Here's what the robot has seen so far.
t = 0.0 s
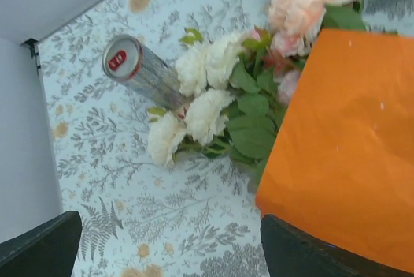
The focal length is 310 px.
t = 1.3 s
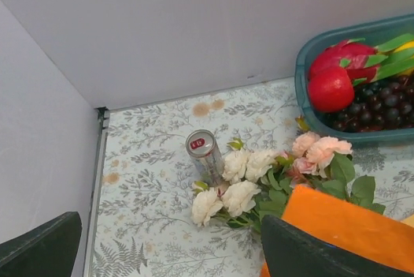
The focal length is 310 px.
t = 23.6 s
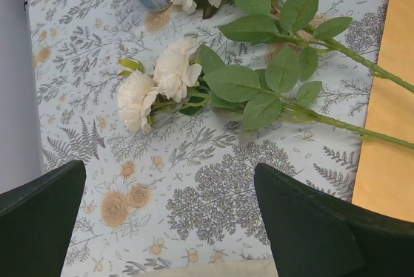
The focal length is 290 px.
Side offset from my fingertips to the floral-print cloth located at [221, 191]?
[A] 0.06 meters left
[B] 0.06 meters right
[B]

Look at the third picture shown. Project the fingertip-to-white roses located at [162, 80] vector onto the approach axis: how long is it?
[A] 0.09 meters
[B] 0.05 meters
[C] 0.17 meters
[C]

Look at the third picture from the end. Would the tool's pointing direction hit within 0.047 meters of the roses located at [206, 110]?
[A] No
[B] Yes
[A]

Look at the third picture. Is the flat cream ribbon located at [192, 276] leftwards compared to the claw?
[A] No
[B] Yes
[A]

